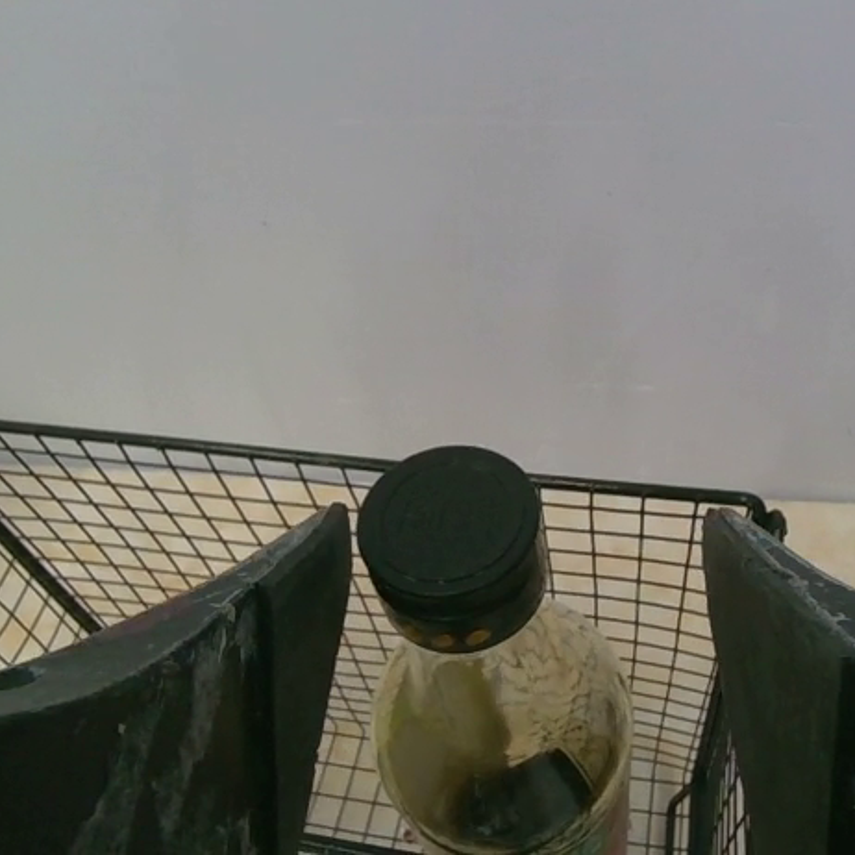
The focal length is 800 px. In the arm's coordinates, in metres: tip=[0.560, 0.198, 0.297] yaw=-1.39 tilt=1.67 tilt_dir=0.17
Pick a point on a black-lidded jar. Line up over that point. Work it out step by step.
Black-lidded jar: pixel (500, 706)
Going straight down, the gripper lands at: (527, 526)
Gap right in the image: about -0.007 m
Gap up in the image: about -0.018 m
Image right, in the arm's axes = (cos(yaw), sin(yaw)) = (cos(-1.39), sin(-1.39)) = (0.180, -0.984)
Image up, in the arm's axes = (-sin(yaw), cos(yaw)) = (0.984, 0.180)
Move = gap right * image right + gap up * image up = -0.007 * (0.180, -0.984) + (-0.018) * (0.984, 0.180) = (-0.019, 0.004) m
Target = tip + move = (0.560, 0.198) + (-0.019, 0.004) = (0.541, 0.202) m
Length of the move = sqrt((-0.019)^2 + 0.004^2) = 0.019 m
Lined up already (within 0.02 m)? 0.019 < 0.02, so yes
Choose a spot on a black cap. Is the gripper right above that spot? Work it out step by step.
Black cap: pixel (452, 548)
Going straight down, the gripper lands at: (527, 526)
Gap right in the image: about -0.011 m
Gap up in the image: about -0.015 m
Image right, in the arm's axes = (cos(yaw), sin(yaw)) = (cos(-1.39), sin(-1.39)) = (0.180, -0.984)
Image up, in the arm's axes = (-sin(yaw), cos(yaw)) = (0.984, 0.180)
Move = gap right * image right + gap up * image up = -0.011 * (0.180, -0.984) + (-0.015) * (0.984, 0.180) = (-0.017, 0.008) m
Target = tip + move = (0.560, 0.198) + (-0.017, 0.008) = (0.543, 0.206) m
Length of the move = sqrt((-0.017)^2 + 0.008^2) = 0.019 m
Lined up (within 0.02 m)? 0.019 < 0.02, so yes
